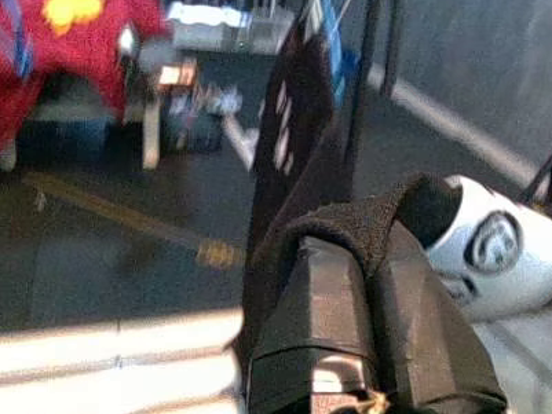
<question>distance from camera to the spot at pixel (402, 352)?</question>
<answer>The depth is 0.069 m.</answer>
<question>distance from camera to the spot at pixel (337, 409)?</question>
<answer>The depth is 0.064 m.</answer>
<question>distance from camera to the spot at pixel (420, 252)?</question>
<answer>The depth is 0.085 m.</answer>
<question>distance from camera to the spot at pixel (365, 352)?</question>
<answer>The depth is 0.068 m.</answer>
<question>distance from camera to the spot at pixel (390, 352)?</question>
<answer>The depth is 0.070 m.</answer>
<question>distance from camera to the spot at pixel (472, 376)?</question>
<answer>The depth is 0.066 m.</answer>
